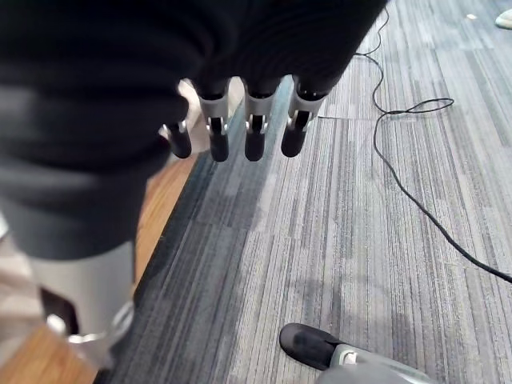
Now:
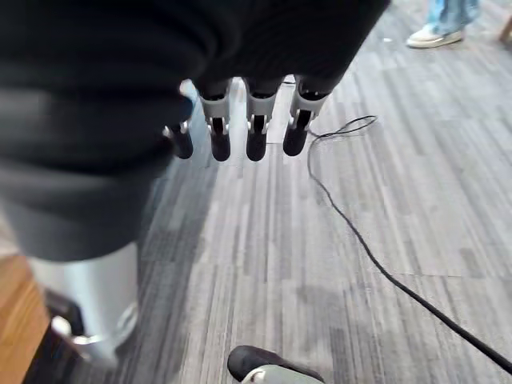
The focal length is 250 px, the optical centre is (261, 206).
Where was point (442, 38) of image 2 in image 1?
out of view
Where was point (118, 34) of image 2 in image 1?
[32, 12]
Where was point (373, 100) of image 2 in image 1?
on the gripper
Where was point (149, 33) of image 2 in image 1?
on the gripper
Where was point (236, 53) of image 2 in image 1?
on the gripper
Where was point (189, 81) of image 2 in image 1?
on the gripper
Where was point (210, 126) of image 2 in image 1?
on the gripper
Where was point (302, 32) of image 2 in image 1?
on the gripper
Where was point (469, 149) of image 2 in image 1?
out of view
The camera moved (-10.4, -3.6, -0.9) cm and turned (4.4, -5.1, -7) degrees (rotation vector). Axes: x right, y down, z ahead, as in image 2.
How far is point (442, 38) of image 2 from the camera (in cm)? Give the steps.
Same point in image 1: out of view, so can't triangulate
Depth by eye ≈ 4.4 cm
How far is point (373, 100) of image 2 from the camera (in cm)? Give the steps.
Same point in image 1: it moves with the camera, so can't triangulate
Depth by eye ≈ 5.8 cm
